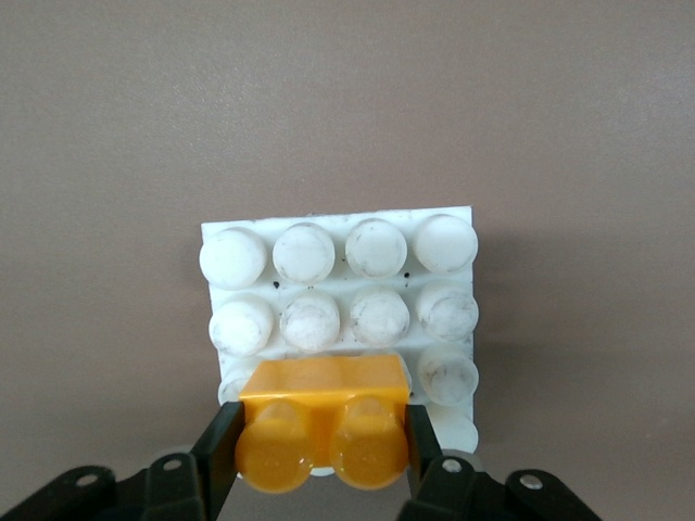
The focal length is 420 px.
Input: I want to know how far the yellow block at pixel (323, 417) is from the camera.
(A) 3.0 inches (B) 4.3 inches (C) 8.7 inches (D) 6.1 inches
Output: (D) 6.1 inches
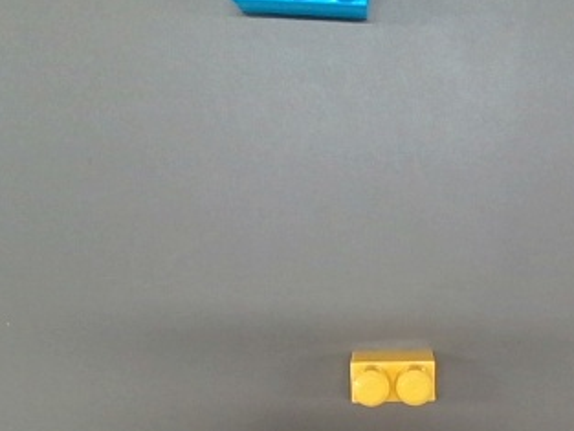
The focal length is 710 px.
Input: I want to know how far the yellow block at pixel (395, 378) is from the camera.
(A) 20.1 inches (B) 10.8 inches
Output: (A) 20.1 inches
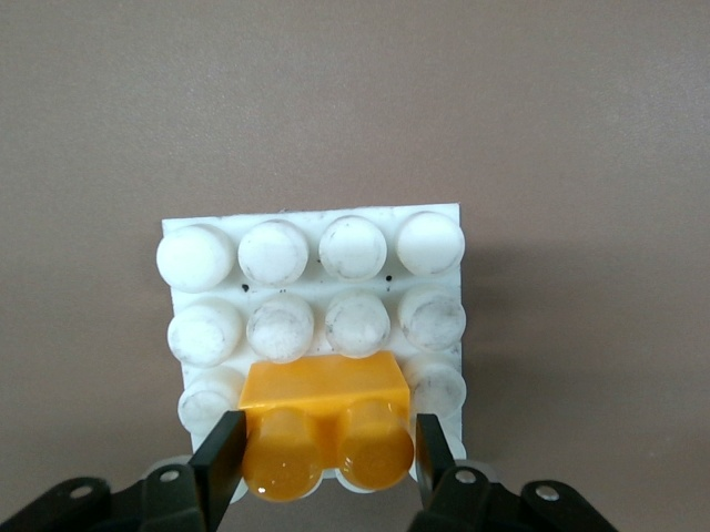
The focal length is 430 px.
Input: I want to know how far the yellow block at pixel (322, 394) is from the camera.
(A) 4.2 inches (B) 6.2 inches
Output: (B) 6.2 inches
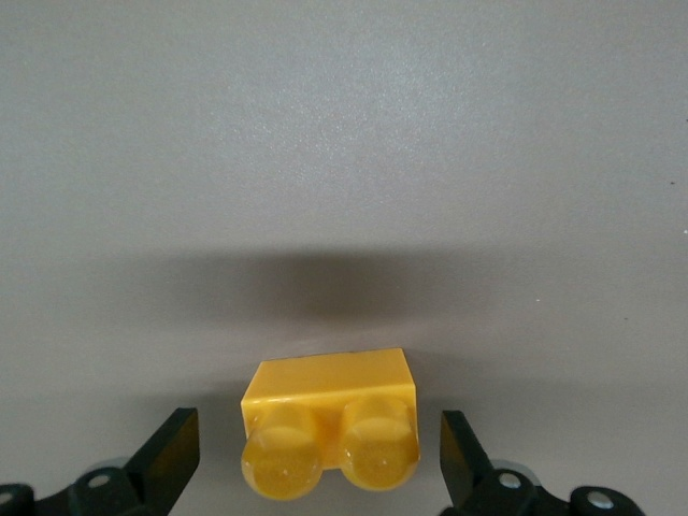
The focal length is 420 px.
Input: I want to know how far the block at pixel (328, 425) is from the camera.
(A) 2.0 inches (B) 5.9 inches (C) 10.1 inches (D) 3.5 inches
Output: (B) 5.9 inches
